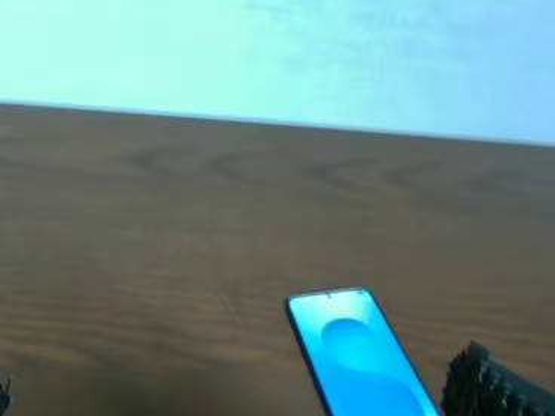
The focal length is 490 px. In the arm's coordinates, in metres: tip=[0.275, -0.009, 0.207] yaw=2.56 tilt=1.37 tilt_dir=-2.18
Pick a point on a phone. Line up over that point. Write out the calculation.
Phone: at (383, 412)
Where the gripper would land: below the picture
Offset right in the picture ≈ 0.133 m
Offset up in the picture ≈ 0.118 m
Picture right, in the arm's axes = (cos(yaw), sin(yaw)) = (cos(2.56), sin(2.56)) = (-0.836, 0.549)
Picture up, in the arm's axes = (-sin(yaw), cos(yaw)) = (-0.549, -0.836)
Move = offset right * picture right + offset up * picture up = 0.133 * (-0.836, 0.549) + 0.118 * (-0.549, -0.836) = (-0.176, -0.026) m
Target = tip + move = (0.275, -0.009) + (-0.176, -0.026) = (0.099, -0.035) m
Distance to move = sqrt((-0.176)^2 + (-0.026)^2) = 0.178 m
Lined up before the move (within 0.02 m)? 0.178 >= 0.02, so no
